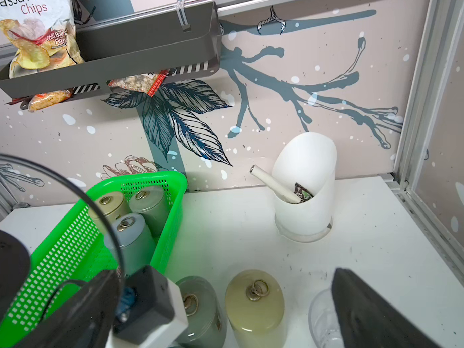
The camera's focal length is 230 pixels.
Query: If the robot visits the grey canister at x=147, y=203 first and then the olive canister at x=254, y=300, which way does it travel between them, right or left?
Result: right
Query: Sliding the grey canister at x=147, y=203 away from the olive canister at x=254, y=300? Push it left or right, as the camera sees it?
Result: left
